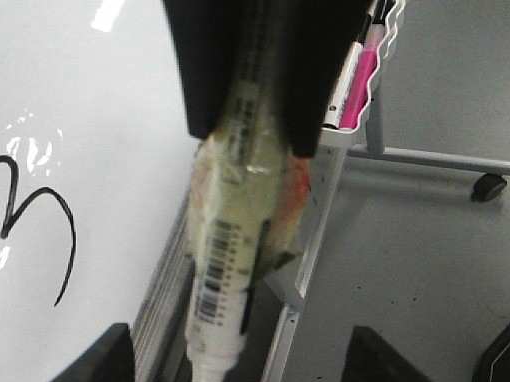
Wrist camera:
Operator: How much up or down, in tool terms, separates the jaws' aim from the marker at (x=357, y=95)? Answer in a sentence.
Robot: From the hand camera's perspective, the marker at (x=357, y=95) is offset from the gripper centerline by 18 mm up.
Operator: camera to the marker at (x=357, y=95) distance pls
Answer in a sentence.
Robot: Relative to the camera, the marker at (x=357, y=95) sits at a depth of 466 mm.
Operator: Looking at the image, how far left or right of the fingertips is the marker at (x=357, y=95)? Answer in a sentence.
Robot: Seen from the wrist camera, the marker at (x=357, y=95) is offset from the fingertips by 117 mm right.
